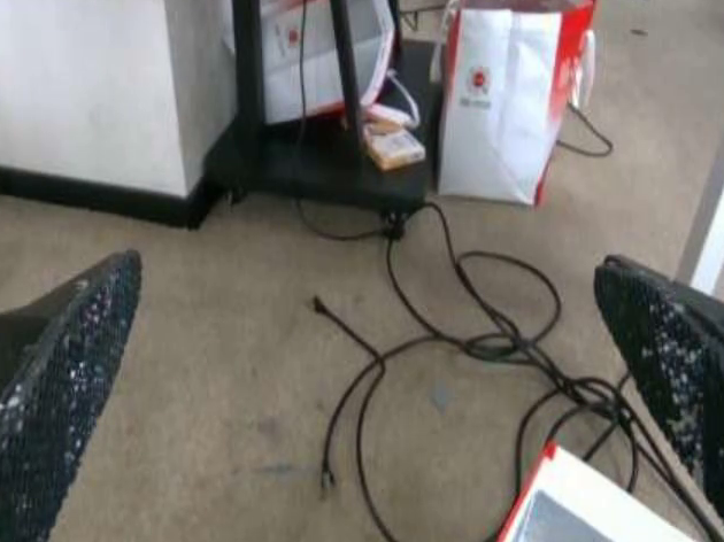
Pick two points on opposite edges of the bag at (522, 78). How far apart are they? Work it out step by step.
Physical span ~ 24.9 cm
Edges: (446, 74), (577, 82)
Span in pixels = sqrt((577 - 446)**2 + (82 - 74)**2) = 131 px
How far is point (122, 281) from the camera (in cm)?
10.8
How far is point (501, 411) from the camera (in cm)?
73.5
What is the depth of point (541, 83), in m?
1.00
